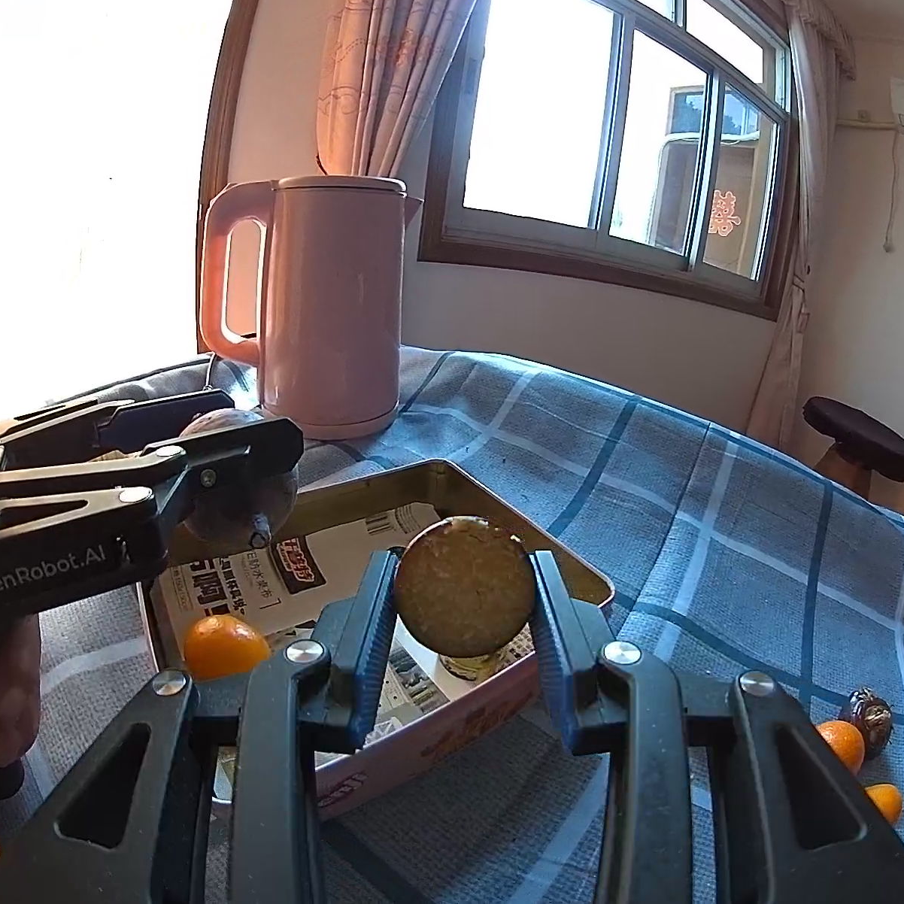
Which is nearest the camera out of the purple fruit seen at [243, 499] and the orange? purple fruit
What's the range from the camera to the blue checked cloth? I need it in meters. 0.317
Can you estimate how wide the brown halved fruit seen at [465, 593] actually is? I need it in meters. 0.033
